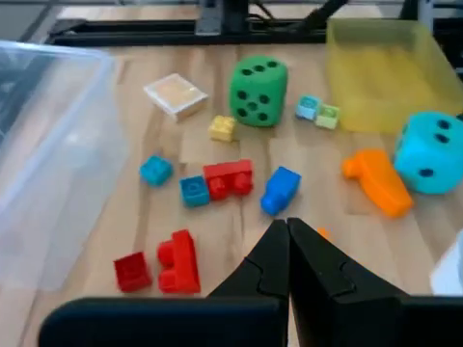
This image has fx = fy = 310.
1. If fog creeps into the image from the top edge, which of the red two-stud block at (179, 280) or the small yellow plastic block at (222, 125) is swallowed first?
The small yellow plastic block
2. Applying a synthetic depth-of-field filter focused right near the lens, which would lose more detail, the red two-stud block at (179, 280) or the small yellow plastic block at (222, 125)?
The small yellow plastic block
3. Raising the minimum range of a depth filter until one of the red two-stud block at (179, 280) or the small yellow plastic block at (222, 125) is dropped, which goes first?
The red two-stud block
